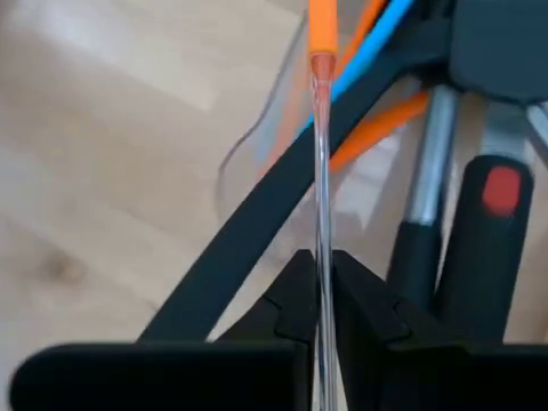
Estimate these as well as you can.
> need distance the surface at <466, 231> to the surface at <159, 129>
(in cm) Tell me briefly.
~22.2 centimetres
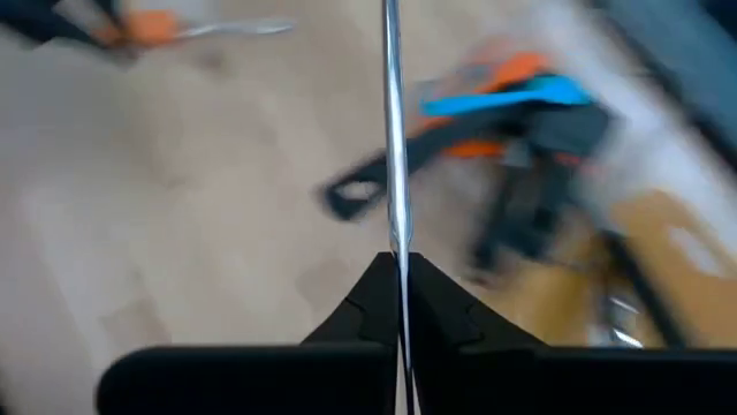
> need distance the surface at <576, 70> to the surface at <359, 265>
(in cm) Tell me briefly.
~37.0 centimetres
